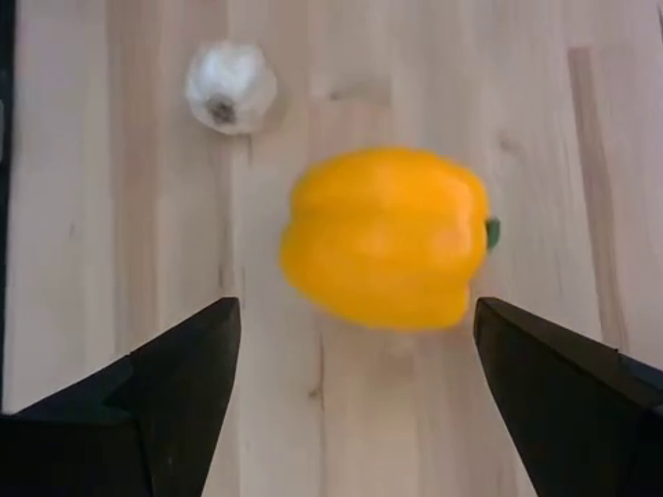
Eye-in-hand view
Operator: Seen from the camera, does reaching the yellow pepper at (387, 238) from its right put the hand between the garlic at (229, 87) and the yellow pepper at (387, 238)?
Robot: no
Operator: If this photo were mirrored left-to-right, would the yellow pepper at (387, 238) appear on the right or left of the garlic at (229, 87)?
Robot: left
